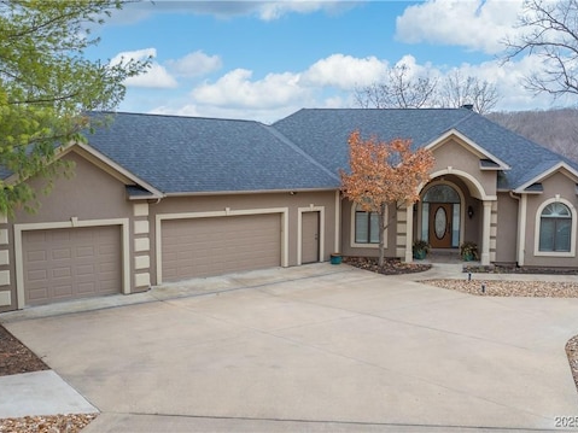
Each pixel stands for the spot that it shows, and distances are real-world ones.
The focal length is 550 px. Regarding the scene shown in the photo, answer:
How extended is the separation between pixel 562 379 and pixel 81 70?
10.1 m

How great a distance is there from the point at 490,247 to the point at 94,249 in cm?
1289

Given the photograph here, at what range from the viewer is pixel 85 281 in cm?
1400

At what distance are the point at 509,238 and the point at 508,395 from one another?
12.3 metres

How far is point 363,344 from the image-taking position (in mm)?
10192

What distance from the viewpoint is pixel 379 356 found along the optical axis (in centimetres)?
949

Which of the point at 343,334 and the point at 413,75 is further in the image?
the point at 413,75

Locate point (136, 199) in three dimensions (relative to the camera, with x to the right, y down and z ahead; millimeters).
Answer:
(-3878, -432, 14351)

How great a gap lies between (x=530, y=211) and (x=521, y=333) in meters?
8.62

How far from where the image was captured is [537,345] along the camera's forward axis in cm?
1014

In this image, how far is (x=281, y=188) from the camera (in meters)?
17.7

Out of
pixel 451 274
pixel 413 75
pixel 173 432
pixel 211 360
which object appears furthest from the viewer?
pixel 413 75

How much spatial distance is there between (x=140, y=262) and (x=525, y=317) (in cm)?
956

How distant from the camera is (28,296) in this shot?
13.1 metres

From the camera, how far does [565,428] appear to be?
667 cm

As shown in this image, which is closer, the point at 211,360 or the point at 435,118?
the point at 211,360

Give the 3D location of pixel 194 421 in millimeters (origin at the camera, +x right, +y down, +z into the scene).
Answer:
(-1176, 2570, 7002)

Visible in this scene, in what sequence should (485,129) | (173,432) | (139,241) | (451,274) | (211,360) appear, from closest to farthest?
(173,432), (211,360), (139,241), (451,274), (485,129)

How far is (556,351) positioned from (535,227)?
9599 mm

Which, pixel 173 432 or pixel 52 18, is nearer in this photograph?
pixel 173 432

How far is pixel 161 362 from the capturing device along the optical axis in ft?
30.3

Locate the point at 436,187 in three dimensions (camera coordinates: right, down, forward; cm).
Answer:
(572, -112, 2131)

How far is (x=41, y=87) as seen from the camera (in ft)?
33.5
